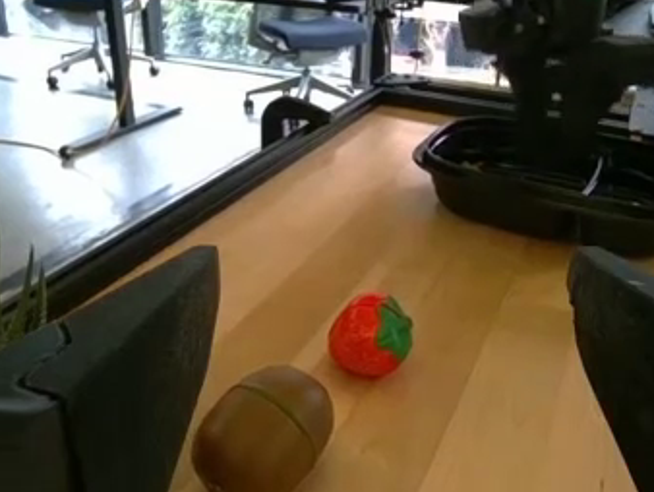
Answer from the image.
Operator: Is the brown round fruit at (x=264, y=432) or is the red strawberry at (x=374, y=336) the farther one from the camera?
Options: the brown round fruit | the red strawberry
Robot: the red strawberry
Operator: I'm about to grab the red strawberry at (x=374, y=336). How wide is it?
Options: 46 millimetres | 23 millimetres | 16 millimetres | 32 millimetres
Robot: 46 millimetres
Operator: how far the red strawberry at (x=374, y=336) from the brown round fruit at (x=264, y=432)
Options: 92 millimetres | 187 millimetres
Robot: 92 millimetres
